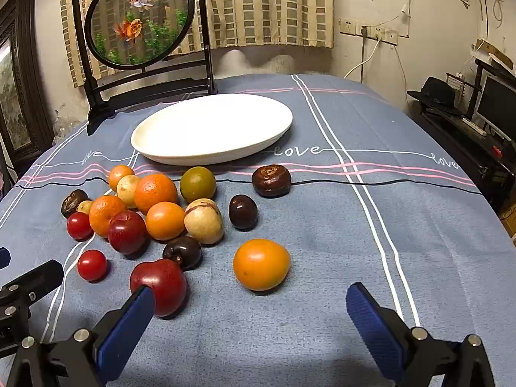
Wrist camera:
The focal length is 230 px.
Operator: With left and right reversed by mistake, which of the red plum at pixel (x=159, y=286) or the lone orange fruit at pixel (x=261, y=264) would be picked as 'the one on the left'?
Robot: The lone orange fruit.
Operator: If you scanned the image starting at its left edge, which would you reach last, the red plum at pixel (x=159, y=286) or the lone orange fruit at pixel (x=261, y=264)?
Robot: The lone orange fruit.
